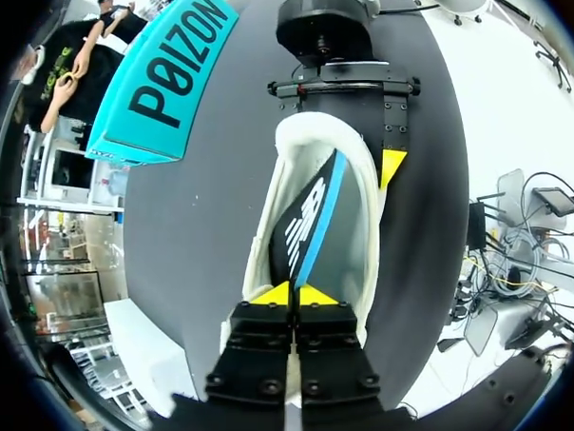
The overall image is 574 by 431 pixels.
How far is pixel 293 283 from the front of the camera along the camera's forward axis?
0.11m

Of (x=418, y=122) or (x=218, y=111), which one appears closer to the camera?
(x=418, y=122)

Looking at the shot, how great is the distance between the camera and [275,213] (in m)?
0.14

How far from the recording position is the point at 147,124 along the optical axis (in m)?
0.23

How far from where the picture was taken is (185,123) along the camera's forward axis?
291mm

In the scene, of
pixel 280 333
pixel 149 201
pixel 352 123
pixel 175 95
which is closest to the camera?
pixel 280 333

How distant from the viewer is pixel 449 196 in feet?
0.50

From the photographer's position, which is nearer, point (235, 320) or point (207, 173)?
point (235, 320)

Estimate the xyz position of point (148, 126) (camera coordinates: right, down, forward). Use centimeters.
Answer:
(-21.2, -13.5, 23.0)

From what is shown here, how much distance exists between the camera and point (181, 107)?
0.27 meters

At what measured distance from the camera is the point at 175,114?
267mm

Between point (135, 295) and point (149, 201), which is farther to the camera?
point (135, 295)

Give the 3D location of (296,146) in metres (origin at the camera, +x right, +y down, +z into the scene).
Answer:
(0.005, -0.042, 0.118)

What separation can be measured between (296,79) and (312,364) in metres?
0.22

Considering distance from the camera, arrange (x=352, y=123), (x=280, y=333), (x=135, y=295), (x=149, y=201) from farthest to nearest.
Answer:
(x=135, y=295), (x=149, y=201), (x=352, y=123), (x=280, y=333)

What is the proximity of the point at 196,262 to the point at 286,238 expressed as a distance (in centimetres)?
21.9

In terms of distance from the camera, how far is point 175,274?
0.31 m

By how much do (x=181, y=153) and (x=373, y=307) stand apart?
360 millimetres

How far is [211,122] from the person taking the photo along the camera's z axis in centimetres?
28.4

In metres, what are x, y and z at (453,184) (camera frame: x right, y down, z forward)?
(0.170, -0.031, 0.150)

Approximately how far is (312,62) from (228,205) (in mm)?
198

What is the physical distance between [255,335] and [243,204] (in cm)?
19.1

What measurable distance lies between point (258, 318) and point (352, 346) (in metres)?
0.04
